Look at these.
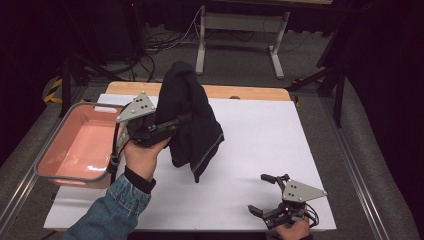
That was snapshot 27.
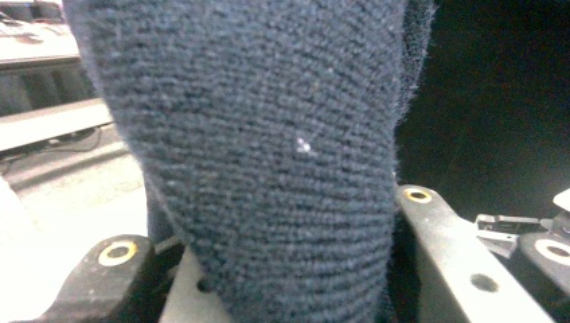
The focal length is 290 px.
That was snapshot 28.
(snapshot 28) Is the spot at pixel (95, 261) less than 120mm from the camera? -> Yes
